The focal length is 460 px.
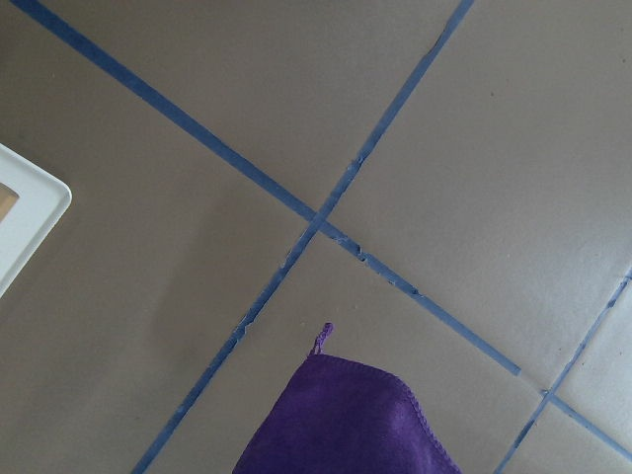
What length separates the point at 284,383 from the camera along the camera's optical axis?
1.313 feet

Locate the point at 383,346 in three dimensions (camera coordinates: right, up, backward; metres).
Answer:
(0.064, -0.101, -0.436)

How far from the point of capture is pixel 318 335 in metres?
0.401

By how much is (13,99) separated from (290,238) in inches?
8.06

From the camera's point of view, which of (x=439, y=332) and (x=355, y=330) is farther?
(x=439, y=332)

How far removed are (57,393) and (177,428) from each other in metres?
0.094

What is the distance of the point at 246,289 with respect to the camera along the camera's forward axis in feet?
1.196

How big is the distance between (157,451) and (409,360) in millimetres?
240

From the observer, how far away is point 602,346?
1.921 feet

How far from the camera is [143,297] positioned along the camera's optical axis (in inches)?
13.13

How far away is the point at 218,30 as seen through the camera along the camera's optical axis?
1.018 feet

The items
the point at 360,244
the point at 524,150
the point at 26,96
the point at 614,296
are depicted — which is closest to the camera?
the point at 26,96

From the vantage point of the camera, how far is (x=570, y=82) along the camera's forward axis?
0.452 meters

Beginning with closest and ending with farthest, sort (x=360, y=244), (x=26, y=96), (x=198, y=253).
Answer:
(x=26, y=96) → (x=198, y=253) → (x=360, y=244)

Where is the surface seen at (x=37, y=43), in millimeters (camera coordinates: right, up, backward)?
(-166, 116, -271)

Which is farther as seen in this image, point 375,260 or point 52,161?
point 375,260

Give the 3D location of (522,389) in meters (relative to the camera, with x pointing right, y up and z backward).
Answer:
(0.243, -0.176, -0.539)

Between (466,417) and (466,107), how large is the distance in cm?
33.2

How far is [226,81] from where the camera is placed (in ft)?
1.051

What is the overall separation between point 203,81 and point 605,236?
0.480 metres

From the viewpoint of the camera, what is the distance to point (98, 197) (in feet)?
1.000

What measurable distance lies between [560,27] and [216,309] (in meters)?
0.406

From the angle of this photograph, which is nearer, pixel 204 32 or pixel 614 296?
pixel 204 32
